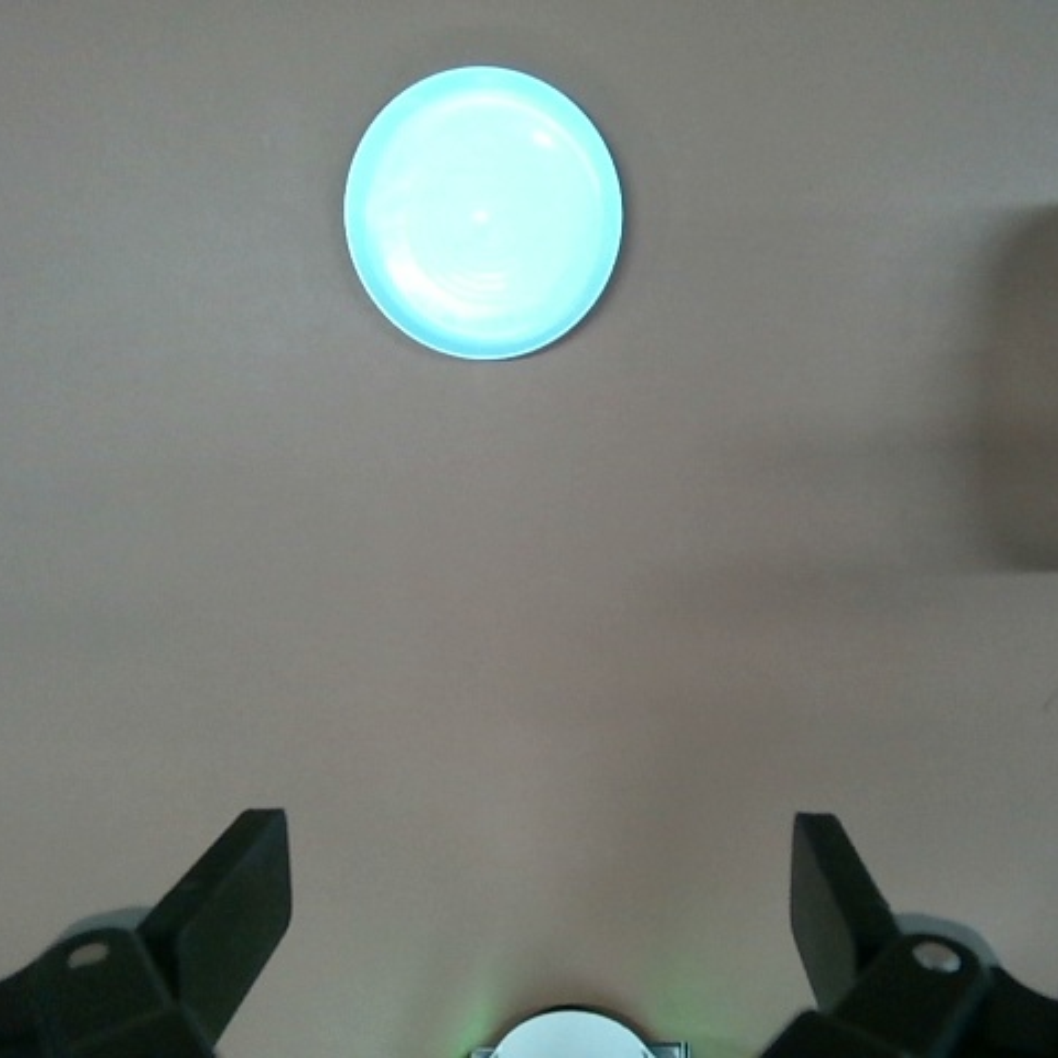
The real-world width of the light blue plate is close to 18.6cm.
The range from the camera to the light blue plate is 57.7cm.
